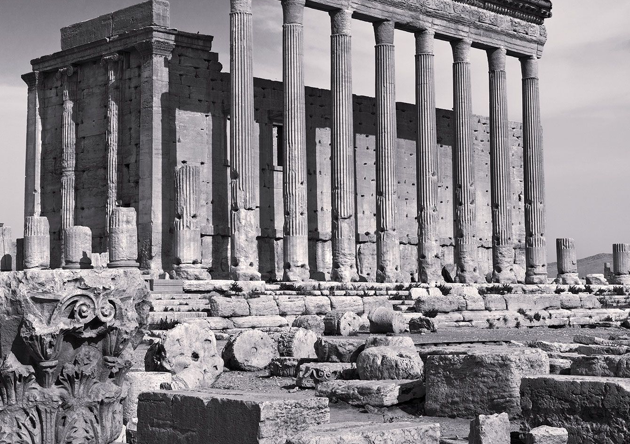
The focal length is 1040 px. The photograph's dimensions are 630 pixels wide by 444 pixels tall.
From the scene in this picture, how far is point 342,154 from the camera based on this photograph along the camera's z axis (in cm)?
2831

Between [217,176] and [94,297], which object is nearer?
[94,297]

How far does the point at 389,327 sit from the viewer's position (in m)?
17.6

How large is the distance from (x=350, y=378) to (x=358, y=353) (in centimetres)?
74

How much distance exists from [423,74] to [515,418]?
2361 cm

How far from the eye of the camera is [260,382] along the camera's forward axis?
11.6 m

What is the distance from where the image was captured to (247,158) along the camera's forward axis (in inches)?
1034

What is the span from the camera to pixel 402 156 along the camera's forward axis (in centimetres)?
3481

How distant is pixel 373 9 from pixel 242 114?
5802mm

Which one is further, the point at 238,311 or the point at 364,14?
the point at 364,14

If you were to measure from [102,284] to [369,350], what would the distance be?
5253 millimetres

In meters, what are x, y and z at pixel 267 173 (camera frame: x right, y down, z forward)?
(-1.38, -1.42, 30.34)

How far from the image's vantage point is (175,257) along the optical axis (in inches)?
990

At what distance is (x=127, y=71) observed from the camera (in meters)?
28.8

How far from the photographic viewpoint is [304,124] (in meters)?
27.9

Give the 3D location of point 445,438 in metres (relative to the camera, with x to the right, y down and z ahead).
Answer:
(0.98, 1.62, 7.85)

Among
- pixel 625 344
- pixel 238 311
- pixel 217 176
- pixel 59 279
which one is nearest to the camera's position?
pixel 59 279

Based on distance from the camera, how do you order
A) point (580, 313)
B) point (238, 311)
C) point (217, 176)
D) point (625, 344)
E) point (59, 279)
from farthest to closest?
1. point (217, 176)
2. point (580, 313)
3. point (238, 311)
4. point (625, 344)
5. point (59, 279)

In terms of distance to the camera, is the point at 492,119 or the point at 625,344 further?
the point at 492,119

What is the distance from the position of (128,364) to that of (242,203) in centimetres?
1968

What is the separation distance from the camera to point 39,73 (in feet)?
102

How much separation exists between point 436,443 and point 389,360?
13.6ft

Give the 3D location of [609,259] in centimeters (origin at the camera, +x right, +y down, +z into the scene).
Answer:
(2066, 261, 7370)
